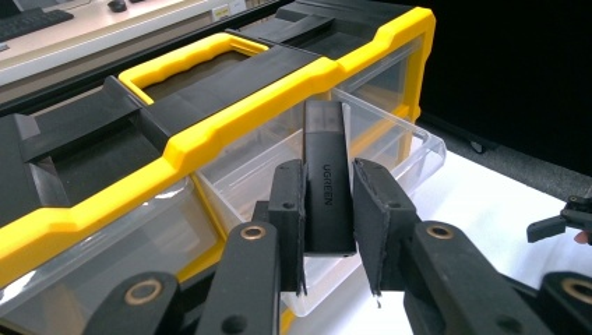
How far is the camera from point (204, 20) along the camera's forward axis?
1231mm

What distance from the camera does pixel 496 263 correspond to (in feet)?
1.355

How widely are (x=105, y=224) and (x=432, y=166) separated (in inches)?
6.95

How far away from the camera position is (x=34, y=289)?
14.0cm

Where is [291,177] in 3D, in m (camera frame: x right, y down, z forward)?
(-0.002, 0.003, 0.093)

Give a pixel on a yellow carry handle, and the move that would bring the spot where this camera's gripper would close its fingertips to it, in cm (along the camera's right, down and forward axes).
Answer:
(189, 63), offset (-10.7, -10.2, 15.9)

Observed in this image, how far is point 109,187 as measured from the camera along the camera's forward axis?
0.158 m

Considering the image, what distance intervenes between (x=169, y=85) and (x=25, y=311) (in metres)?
0.179

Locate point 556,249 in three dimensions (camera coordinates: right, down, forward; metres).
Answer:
(0.359, 0.113, 0.415)

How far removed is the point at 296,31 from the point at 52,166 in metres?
0.208

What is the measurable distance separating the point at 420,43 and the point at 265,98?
0.177 meters

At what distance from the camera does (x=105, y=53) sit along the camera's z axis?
1.057m

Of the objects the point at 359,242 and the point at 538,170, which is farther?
the point at 538,170

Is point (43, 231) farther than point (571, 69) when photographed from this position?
No

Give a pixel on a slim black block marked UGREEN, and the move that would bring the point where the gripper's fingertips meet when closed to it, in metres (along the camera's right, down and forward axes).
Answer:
(326, 189), offset (0.000, -0.001, -0.018)

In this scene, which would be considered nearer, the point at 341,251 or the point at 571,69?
the point at 341,251

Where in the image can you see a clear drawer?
[390, 150]

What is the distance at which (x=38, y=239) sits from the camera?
133 mm

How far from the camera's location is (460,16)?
41.10 inches

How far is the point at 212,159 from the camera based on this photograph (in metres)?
0.185
